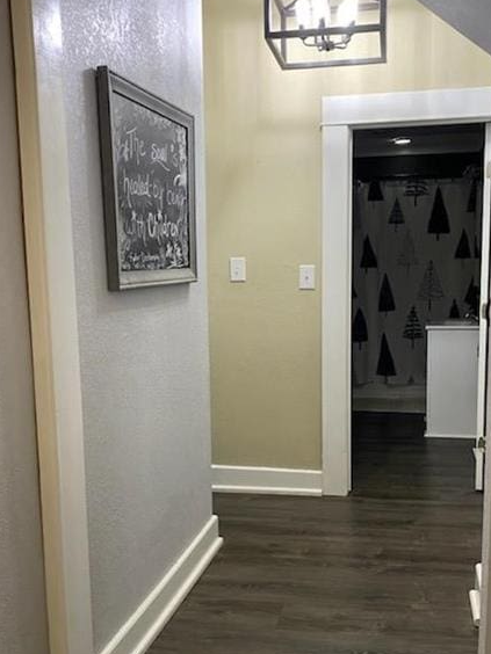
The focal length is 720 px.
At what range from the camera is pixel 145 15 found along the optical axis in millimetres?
2348

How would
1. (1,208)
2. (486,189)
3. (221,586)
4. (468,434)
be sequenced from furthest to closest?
(468,434), (486,189), (221,586), (1,208)

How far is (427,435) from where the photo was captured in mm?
4917

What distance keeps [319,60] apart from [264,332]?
4.43 feet

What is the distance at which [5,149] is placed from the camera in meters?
1.58

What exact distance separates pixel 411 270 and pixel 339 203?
109 inches

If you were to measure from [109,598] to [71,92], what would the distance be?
4.57 ft

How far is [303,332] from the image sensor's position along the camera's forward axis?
371 centimetres

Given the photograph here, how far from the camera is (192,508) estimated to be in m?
2.79

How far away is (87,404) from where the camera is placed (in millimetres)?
1947

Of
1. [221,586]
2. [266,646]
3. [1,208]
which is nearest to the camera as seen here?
[1,208]

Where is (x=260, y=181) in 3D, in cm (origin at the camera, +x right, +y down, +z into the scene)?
(8, -73, 368)

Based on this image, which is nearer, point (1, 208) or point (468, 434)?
point (1, 208)

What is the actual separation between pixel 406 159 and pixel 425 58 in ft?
8.43

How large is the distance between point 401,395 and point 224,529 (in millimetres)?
3209

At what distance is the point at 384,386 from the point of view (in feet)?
20.4

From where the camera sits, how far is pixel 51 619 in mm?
1726

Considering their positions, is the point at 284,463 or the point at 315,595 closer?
the point at 315,595

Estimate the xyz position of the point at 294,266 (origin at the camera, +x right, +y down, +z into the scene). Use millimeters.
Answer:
(248, -307, 3679)

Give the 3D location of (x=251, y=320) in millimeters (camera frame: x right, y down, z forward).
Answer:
(31, -31, 3775)

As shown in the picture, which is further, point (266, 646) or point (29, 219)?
point (266, 646)

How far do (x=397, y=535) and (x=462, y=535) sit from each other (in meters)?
0.29

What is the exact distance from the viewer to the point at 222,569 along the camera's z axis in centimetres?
283
